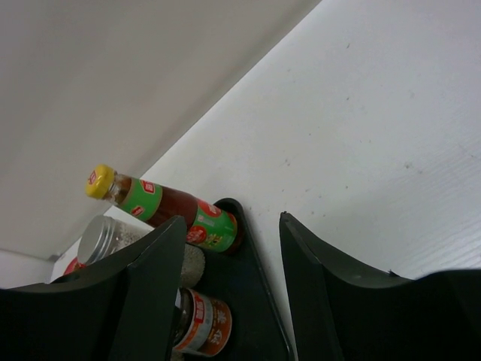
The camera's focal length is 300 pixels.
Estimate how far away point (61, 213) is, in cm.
76.9
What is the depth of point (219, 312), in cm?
32.3
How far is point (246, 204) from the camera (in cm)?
40.3
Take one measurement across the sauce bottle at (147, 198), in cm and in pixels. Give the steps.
Real size ≈ 18.7 cm
Endpoints: (92, 173), (241, 242)
Size in the image = √((241 − 92)² + (242 − 173)²) = 164 px
